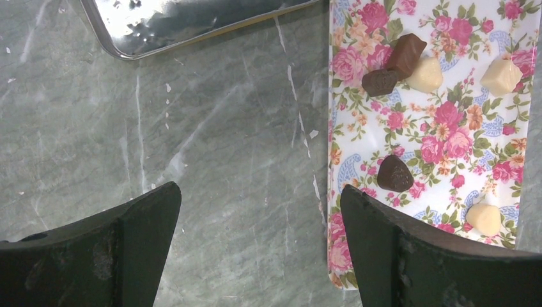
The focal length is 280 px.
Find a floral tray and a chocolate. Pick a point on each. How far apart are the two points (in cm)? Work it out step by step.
Floral tray: at (452, 129), depth ≈ 27.3 cm
Chocolate: at (394, 178), depth ≈ 25.2 cm
Gap in the image plane ≈ 8.4 cm
Depth gap = 27.3 − 25.2 = 2.1 cm
Total distance = √(gap in the image plane² + depth gap²) = √(8.4² + 2.1²) = 8.7 cm
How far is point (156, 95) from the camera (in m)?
0.219
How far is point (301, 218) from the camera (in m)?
0.258
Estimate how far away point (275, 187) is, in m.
0.249
